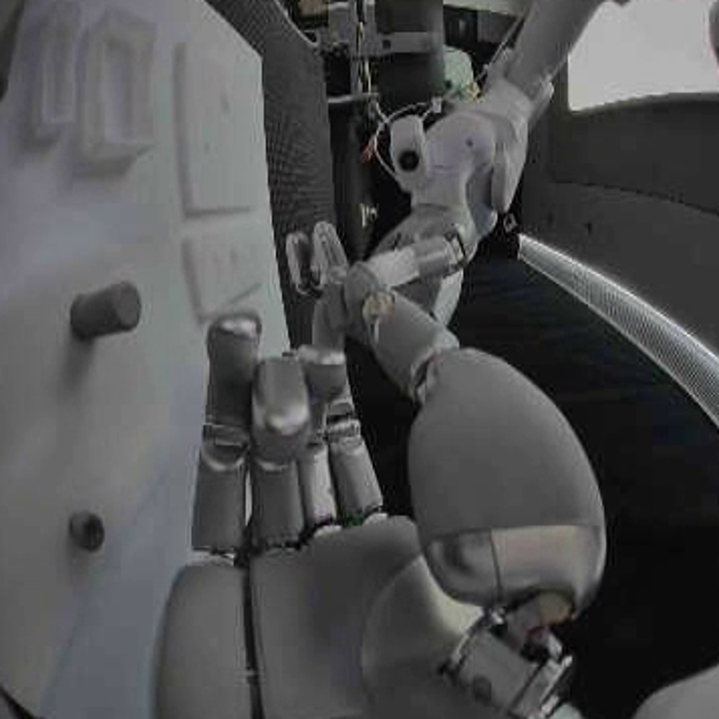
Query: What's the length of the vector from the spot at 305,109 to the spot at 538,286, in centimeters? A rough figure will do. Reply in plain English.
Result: Straight-line distance, the spot at 305,109 to the spot at 538,286: 228 cm.
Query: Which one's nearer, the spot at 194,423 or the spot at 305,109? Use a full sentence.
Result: For the spot at 194,423 versus the spot at 305,109, closer to the camera is the spot at 194,423.
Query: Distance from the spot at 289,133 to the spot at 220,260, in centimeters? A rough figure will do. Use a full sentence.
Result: The straight-line distance between the spot at 220,260 and the spot at 289,133 is 26 cm.
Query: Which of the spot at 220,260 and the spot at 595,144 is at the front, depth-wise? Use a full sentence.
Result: Checking the spot at 220,260 against the spot at 595,144, the one with less depth is the spot at 220,260.
